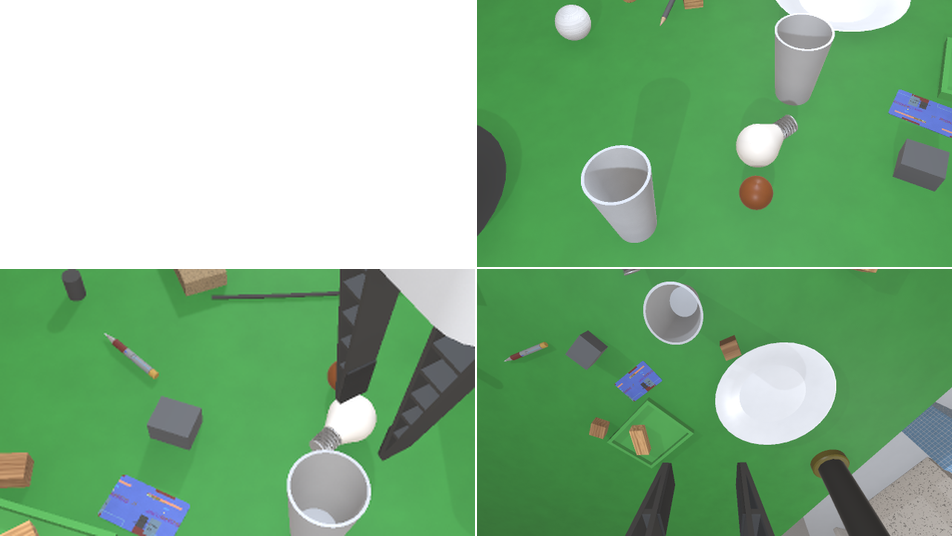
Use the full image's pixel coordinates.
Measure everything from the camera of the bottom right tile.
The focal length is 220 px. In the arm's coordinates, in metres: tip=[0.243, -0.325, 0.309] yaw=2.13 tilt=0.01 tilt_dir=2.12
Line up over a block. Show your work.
Block: pixel (730, 347)
Where the gripper would land: (712, 325)
Gap right in the image ≈ 0.031 m
Gap up in the image ≈ -0.033 m
Image right, in the arm's axes = (cos(yaw), sin(yaw)) = (cos(2.13), sin(2.13)) = (-0.531, 0.848)
Image up, in the arm's axes = (-sin(yaw), cos(yaw)) = (-0.848, -0.531)
Move = gap right × image right + gap up × image up = 0.031 × (-0.531, 0.848) + (-0.033) × (-0.848, -0.531) = (0.012, 0.044) m
Goal = tip + move = (0.243, -0.325) + (0.012, 0.044) = (0.255, -0.281) m
Length of the move = √(0.012² + 0.044²) = 0.046 m
Lined up before the move (within 0.02 m)? 0.046 ≥ 0.02, so no
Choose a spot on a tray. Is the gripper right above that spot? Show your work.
Tray: pixel (657, 430)
Where the gripper would land: (712, 325)
Gap right in the image ≈ -0.131 m
Gap up in the image ≈ -0.237 m
Image right, in the arm's axes = (cos(yaw), sin(yaw)) = (cos(2.13), sin(2.13)) = (-0.531, 0.848)
Image up, in the arm's axes = (-sin(yaw), cos(yaw)) = (-0.848, -0.531)
Move = gap right × image right + gap up × image up = -0.131 × (-0.531, 0.848) + (-0.237) × (-0.848, -0.531) = (0.271, 0.015) m
Goal = tip + move = (0.243, -0.325) + (0.271, 0.015) = (0.514, -0.310) m
Length of the move = √(0.271² + 0.015²) = 0.271 m
Lined up (within 0.02 m)? 0.271 ≥ 0.02, so no
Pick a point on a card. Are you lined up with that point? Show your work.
Card: pixel (638, 381)
Where the gripper would land: (712, 325)
Gap right in the image ≈ -0.152 m
Gap up in the image ≈ -0.110 m
Image right, in the arm's axes = (cos(yaw), sin(yaw)) = (cos(2.13), sin(2.13)) = (-0.531, 0.848)
Image up, in the arm's axes = (-sin(yaw), cos(yaw)) = (-0.848, -0.531)
Move = gap right × image right + gap up × image up = -0.152 × (-0.531, 0.848) + (-0.110) × (-0.848, -0.531) = (0.174, -0.070) m
Goal = tip + move = (0.243, -0.325) + (0.174, -0.070) = (0.417, -0.395) m
Length of the move = √(0.174² + (-0.070)²) = 0.188 m
Lined up (within 0.02 m)? 0.188 ≥ 0.02, so no
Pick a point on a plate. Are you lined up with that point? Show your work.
Plate: pixel (775, 393)
Where the gripper would land: (712, 325)
Gap right in the image ≈ 0.131 m
Gap up in the image ≈ -0.138 m
Image right, in the arm's axes = (cos(yaw), sin(yaw)) = (cos(2.13), sin(2.13)) = (-0.531, 0.848)
Image up, in the arm's axes = (-sin(yaw), cos(yaw)) = (-0.848, -0.531)
Move = gap right × image right + gap up × image up = 0.131 × (-0.531, 0.848) + (-0.138) × (-0.848, -0.531) = (0.047, 0.184) m
Goal = tip + move = (0.243, -0.325) + (0.047, 0.184) = (0.290, -0.141) m
Length of the move = √(0.047² + 0.184²) = 0.190 m
Lined up (within 0.02 m)? 0.190 ≥ 0.02, so no
